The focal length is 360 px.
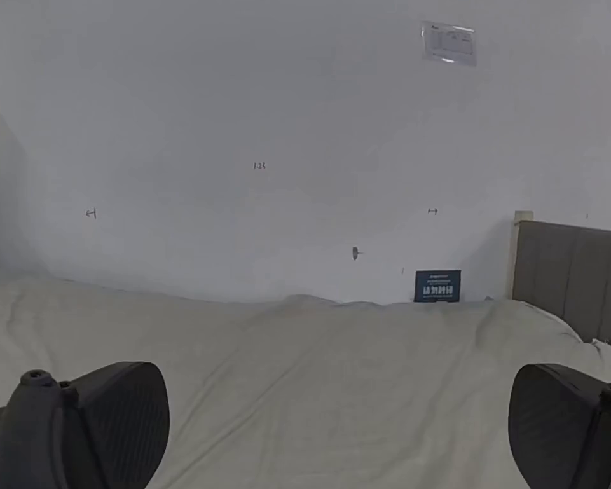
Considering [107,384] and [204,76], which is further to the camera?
[204,76]

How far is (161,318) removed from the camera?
0.946 metres

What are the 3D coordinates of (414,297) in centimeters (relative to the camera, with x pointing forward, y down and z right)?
(125.2, 19.5, 38.8)

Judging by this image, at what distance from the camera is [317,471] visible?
43.9 centimetres

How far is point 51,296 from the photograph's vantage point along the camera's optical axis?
96.1 cm

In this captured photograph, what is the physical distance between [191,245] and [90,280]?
456mm

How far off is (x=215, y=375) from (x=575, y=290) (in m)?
0.912

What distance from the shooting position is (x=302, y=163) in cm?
119.3

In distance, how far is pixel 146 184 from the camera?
1.201 meters

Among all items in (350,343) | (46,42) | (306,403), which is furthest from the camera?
(46,42)

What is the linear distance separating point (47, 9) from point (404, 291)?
190.8cm

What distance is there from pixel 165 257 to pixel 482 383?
3.463 ft

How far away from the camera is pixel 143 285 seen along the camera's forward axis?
124.5 centimetres

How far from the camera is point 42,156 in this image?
119.0cm

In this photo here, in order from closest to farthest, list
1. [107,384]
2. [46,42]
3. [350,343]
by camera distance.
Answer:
[107,384] → [350,343] → [46,42]

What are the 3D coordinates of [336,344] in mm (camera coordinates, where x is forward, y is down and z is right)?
(857, 243, 72)

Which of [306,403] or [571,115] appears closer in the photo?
[306,403]

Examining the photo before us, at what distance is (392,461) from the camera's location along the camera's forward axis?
0.450 meters

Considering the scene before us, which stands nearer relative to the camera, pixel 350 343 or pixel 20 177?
pixel 350 343

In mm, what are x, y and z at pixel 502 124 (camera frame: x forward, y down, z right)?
(1169, -436, 740)

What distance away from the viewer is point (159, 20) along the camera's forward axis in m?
1.117

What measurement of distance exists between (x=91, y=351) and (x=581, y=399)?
85.0 cm

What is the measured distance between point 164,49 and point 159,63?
0.186 ft
